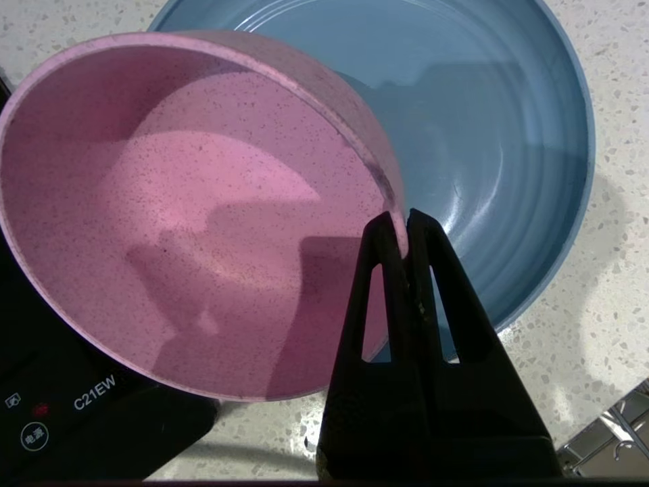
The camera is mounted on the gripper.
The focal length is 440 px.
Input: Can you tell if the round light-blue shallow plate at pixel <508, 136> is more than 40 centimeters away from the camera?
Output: no
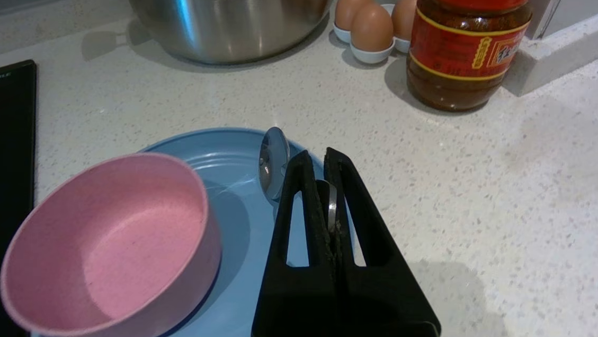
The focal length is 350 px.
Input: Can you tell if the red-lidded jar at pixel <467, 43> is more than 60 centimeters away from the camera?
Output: no
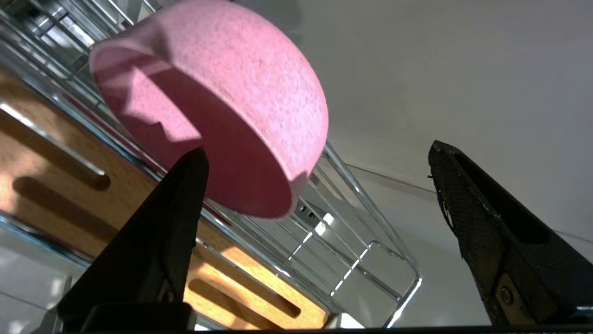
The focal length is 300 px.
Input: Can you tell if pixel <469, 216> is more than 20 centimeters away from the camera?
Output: no
